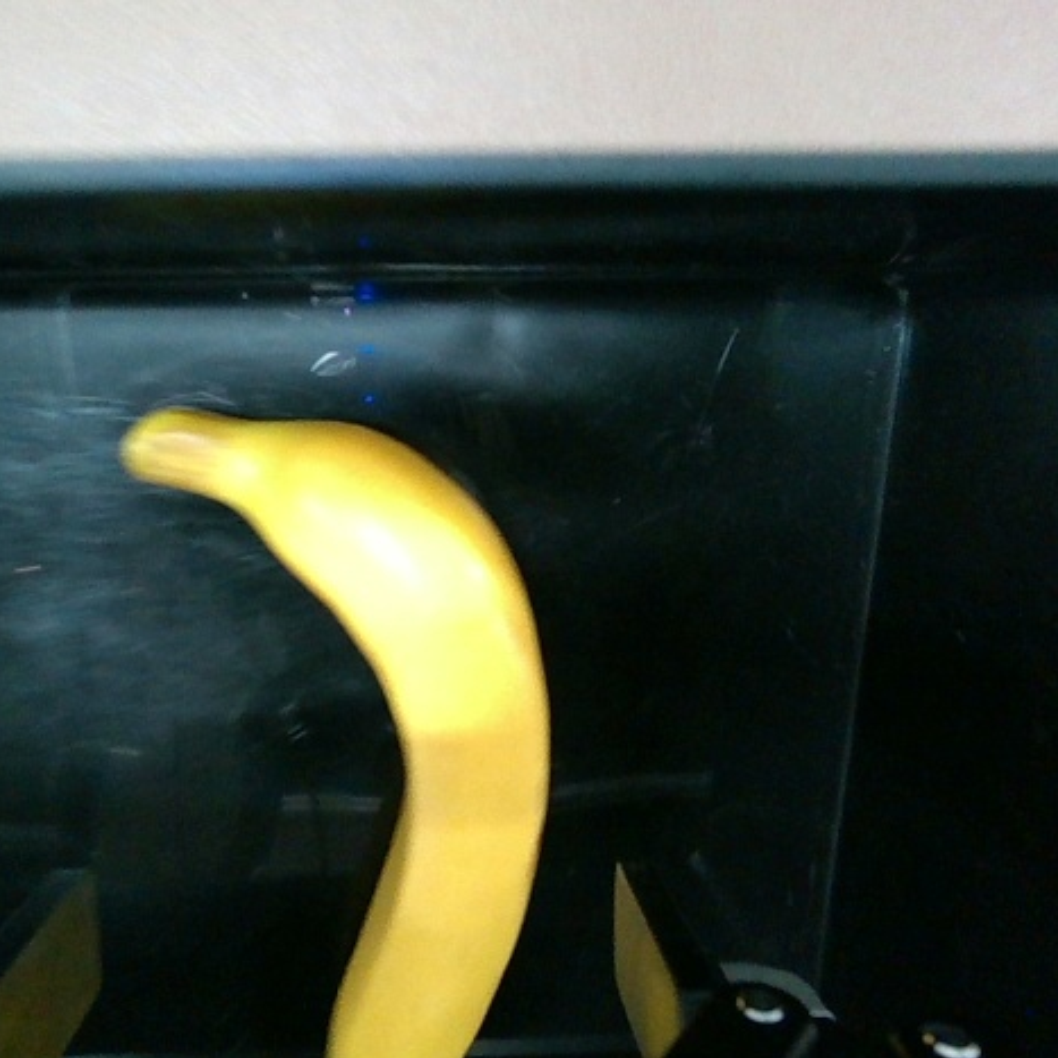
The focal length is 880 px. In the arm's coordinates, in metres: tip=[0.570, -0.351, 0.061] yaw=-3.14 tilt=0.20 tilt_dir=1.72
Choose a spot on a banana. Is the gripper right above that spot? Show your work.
Banana: pixel (411, 705)
Spot straight below the gripper: (369, 722)
Gap right in the picture ≈ 0.010 m
Gap up in the picture ≈ 0.021 m
Picture right, in the arm's axes = (cos(yaw), sin(yaw)) = (cos(-3.14), sin(-3.14)) = (-1.000, -0.002)
Picture up, in the arm's axes = (-sin(yaw), cos(yaw)) = (0.002, -1.000)
Move = gap right * picture right + gap up * picture up = 0.010 * (-1.000, -0.002) + 0.021 * (0.002, -1.000) = (-0.010, -0.021) m
Goal = tip + move = (0.570, -0.351) + (-0.010, -0.021) = (0.560, -0.372) m
Distance to move = sqrt((-0.010)^2 + (-0.021)^2) = 0.023 m
Lined up (within 0.02 m)? 0.023 >= 0.02, so no
